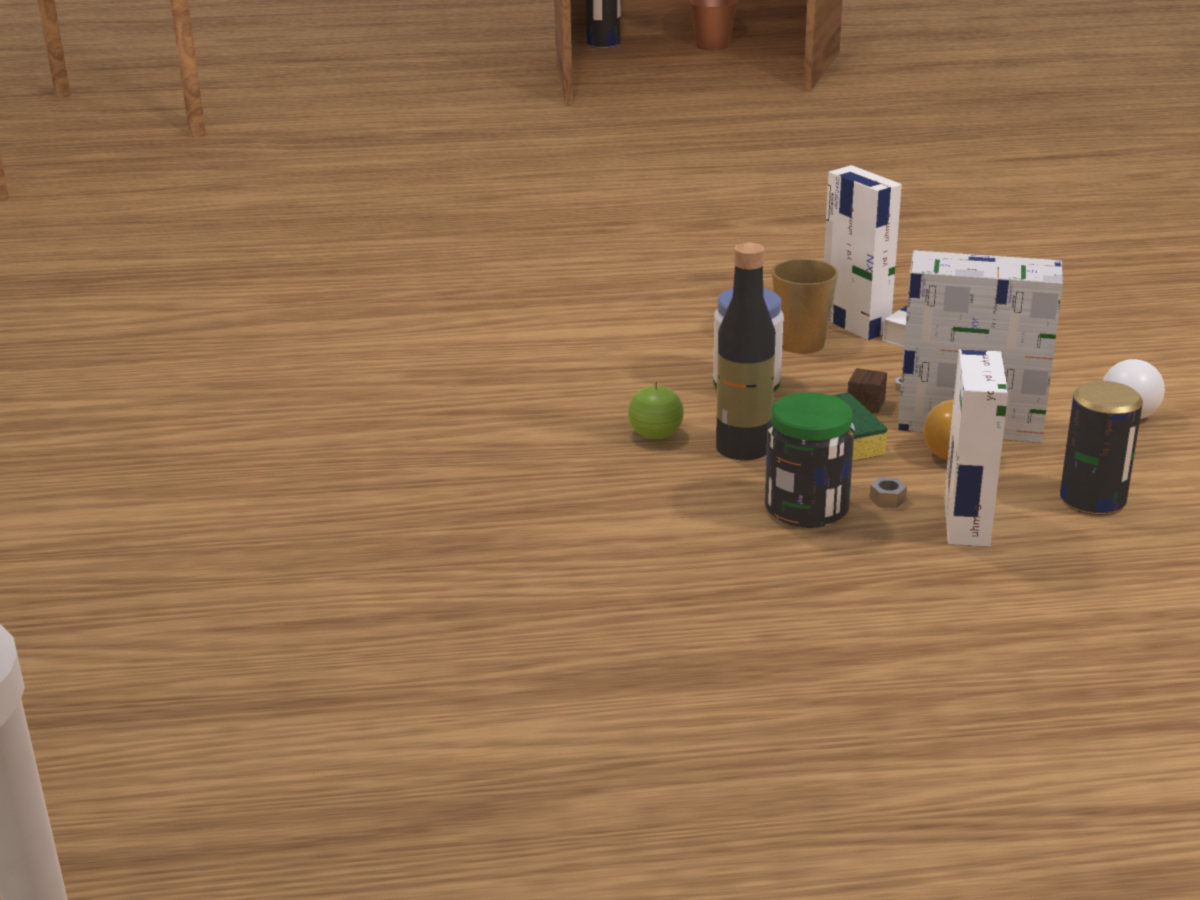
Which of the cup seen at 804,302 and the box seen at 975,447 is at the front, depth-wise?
That's the box.
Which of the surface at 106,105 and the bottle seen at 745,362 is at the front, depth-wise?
That's the bottle seen at 745,362.
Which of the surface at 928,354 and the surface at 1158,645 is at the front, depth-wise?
That's the surface at 1158,645.
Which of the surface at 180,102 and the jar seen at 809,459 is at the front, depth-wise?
That's the jar seen at 809,459.
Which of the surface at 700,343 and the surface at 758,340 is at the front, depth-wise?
That's the surface at 758,340.
